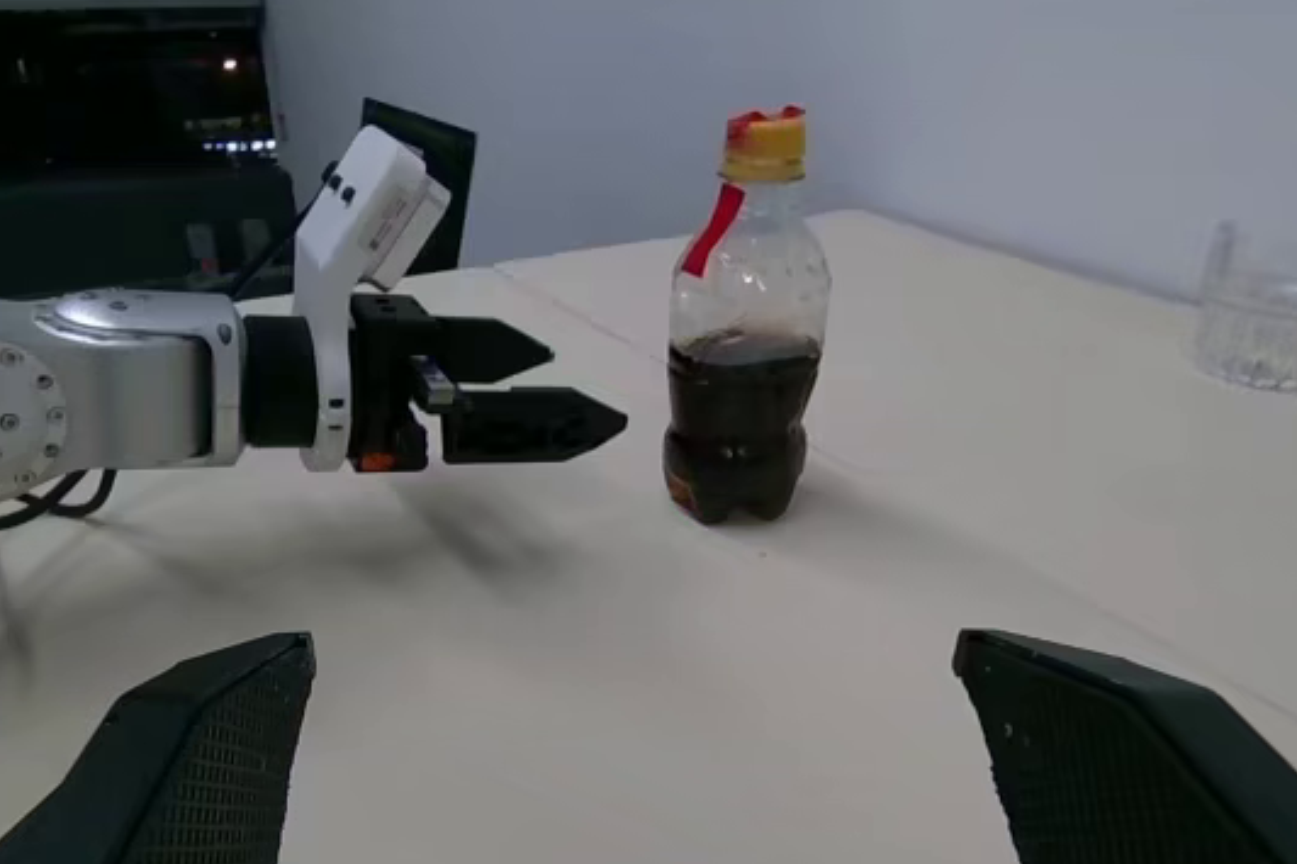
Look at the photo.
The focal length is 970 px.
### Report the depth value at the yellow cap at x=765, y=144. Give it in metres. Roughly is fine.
0.36 m

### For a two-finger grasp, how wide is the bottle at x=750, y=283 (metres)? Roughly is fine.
0.06 m

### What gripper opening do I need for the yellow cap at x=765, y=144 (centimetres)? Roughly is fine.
3 cm

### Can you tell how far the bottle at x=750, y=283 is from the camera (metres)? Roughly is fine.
0.37 m

